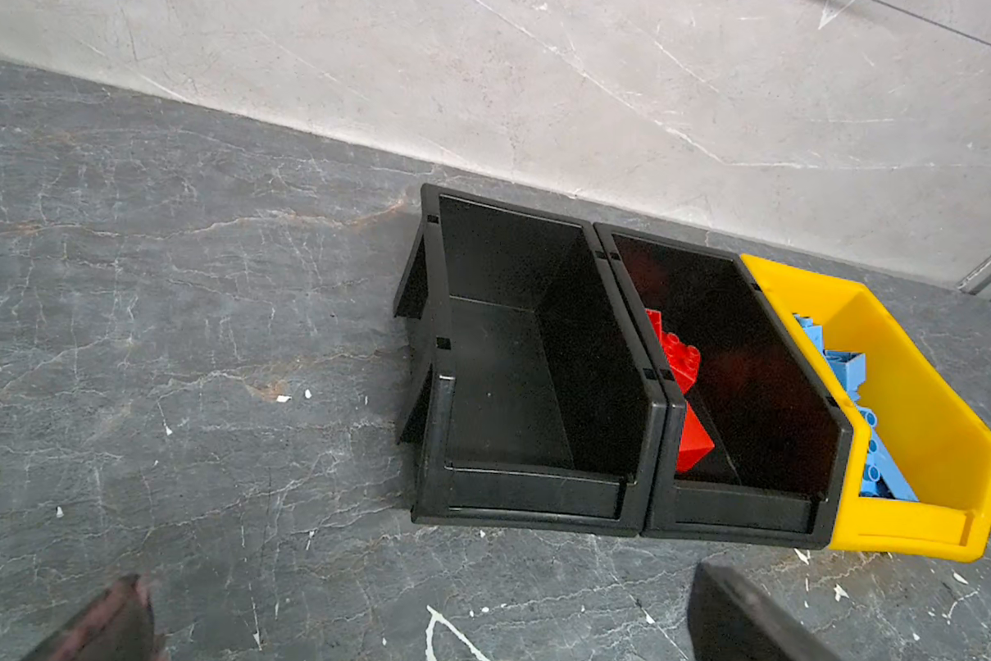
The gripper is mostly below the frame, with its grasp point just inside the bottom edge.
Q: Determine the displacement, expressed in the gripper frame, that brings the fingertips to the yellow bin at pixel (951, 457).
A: Right: 33.7 cm; down: 15.5 cm; forward: 20.7 cm.
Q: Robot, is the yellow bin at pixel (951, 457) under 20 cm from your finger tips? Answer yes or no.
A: No.
